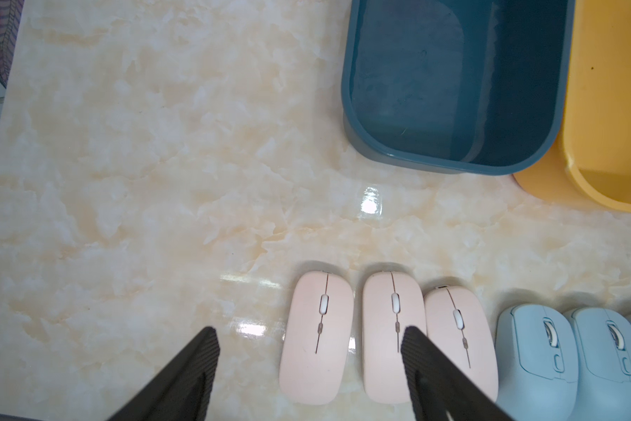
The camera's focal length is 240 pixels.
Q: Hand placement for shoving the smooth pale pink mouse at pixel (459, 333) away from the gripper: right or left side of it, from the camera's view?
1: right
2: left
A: 2
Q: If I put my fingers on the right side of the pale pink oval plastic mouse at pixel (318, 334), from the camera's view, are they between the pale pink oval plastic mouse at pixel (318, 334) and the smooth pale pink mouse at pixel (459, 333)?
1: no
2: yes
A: 2
